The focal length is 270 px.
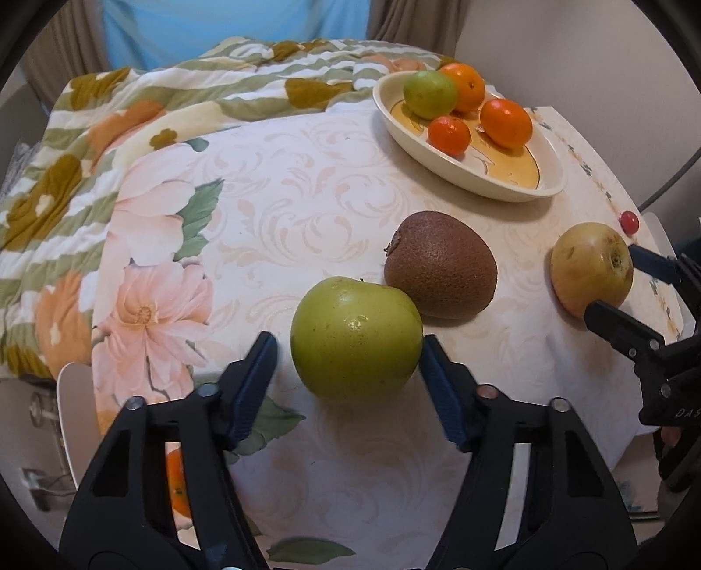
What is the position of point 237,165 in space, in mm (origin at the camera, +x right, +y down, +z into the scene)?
(-88, -81, 189)

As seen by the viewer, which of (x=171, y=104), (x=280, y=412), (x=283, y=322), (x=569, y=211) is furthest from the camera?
(x=171, y=104)

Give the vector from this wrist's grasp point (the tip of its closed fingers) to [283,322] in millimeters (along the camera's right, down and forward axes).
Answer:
(-34, -6, 6)

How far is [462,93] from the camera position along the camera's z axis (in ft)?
0.715

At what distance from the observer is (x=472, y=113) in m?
0.255

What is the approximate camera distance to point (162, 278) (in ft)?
0.459

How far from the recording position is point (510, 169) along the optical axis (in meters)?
0.212

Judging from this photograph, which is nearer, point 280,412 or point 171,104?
point 280,412

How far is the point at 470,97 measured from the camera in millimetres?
220

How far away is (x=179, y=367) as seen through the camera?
0.386 ft

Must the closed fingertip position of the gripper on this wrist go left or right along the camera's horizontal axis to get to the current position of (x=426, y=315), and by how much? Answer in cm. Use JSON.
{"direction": "right", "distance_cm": 4.3}

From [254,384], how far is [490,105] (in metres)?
0.292

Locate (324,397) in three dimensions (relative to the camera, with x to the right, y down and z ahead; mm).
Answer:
(-9, 49, 95)

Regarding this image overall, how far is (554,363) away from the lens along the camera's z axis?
0.134 meters

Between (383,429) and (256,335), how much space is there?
0.265 feet

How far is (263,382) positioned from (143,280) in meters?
0.115

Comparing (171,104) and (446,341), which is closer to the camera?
(446,341)

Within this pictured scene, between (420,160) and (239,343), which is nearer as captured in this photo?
(239,343)

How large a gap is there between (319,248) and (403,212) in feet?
0.206

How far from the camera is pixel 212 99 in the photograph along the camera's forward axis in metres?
0.543

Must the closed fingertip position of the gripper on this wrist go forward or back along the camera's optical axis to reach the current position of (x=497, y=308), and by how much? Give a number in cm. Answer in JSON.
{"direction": "forward", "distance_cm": 2.0}

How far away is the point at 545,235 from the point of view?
185 millimetres

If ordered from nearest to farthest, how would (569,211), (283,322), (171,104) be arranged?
(283,322) → (569,211) → (171,104)

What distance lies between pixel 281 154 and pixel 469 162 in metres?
0.160

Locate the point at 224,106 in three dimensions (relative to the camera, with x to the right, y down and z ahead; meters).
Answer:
(-0.281, -0.365, 0.483)

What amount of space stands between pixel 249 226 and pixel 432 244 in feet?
0.366

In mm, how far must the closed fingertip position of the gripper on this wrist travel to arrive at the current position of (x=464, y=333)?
67
